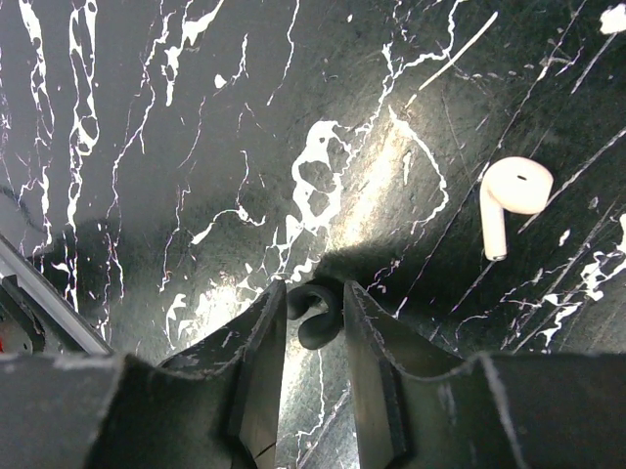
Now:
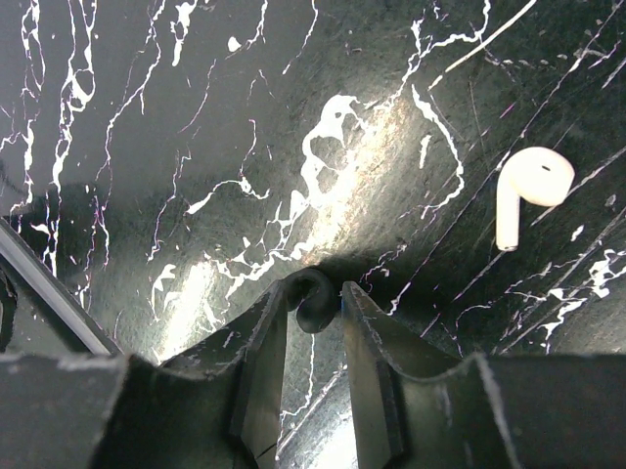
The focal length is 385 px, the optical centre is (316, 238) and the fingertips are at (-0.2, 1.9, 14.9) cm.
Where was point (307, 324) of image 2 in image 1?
[311, 341]
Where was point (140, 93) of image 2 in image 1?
[139, 134]
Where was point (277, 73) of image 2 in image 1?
[262, 105]
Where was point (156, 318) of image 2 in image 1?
[172, 346]
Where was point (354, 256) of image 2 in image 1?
[351, 275]
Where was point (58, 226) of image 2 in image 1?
[76, 264]
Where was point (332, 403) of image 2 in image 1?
[344, 420]
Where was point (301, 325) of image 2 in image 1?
[305, 341]
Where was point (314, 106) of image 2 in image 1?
[299, 133]
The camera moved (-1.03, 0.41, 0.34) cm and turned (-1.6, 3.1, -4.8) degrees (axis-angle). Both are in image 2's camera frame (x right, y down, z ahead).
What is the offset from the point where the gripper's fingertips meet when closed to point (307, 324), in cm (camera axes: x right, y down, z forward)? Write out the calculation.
Match in image 1: (311, 341)
Lens distortion: small
With the camera's turn undone = (311, 341) rotated by (1.6, -3.1, 4.8) degrees = (282, 328)
Disparity in x = 282 - 307 = -25 px
Pixels from centre = 282 - 316 = -34 px
Depth = (focal length × move right - pixels from centre × move ahead) / disparity = (385 × (-1.03) - (-34) × 0.34) / (-25) = (-396.55 - (-11.56)) / (-25) = -384.99 / (-25) = 15.4 cm
Right of the camera = (x - centre x) × depth / focal length = (307 - 316) × 15.4 / 385 = -0.4 cm
Down from the camera = (y - centre y) × depth / focal length = (324 - 238) × 15.4 / 385 = 3.4 cm
Offset = (right, down, depth) - fingertips = (-0.4, 3.4, 15.4) - (-0.2, 1.9, 14.9) = (-0.2, 1.5, 0.5) cm
Would closing now pinch that exact spot? maybe
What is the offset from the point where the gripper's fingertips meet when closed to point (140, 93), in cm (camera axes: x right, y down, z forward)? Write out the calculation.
Match in image 1: (139, 134)
Lens distortion: small
With the camera's turn undone = (139, 134) rotated by (1.6, -3.1, 4.8) degrees = (122, 104)
Disparity in x = 122 - 140 = -18 px
Pixels from centre = 122 - 316 = -194 px
Depth = (focal length × move right - pixels from centre × move ahead) / disparity = (385 × (-1.03) - (-194) × 0.34) / (-18) = (-396.55 - (-65.96)) / (-18) = -330.59 / (-18) = 18.4 cm
Right of the camera = (x - centre x) × depth / focal length = (140 - 316) × 18.4 / 385 = -8.4 cm
Down from the camera = (y - centre y) × depth / focal length = (93 - 238) × 18.4 / 385 = -6.9 cm
Offset = (right, down, depth) - fingertips = (-8.4, -6.9, 18.4) - (-0.2, 1.9, 14.9) = (-8.2, -8.8, 3.5) cm
Would closing now pinch that exact spot? no
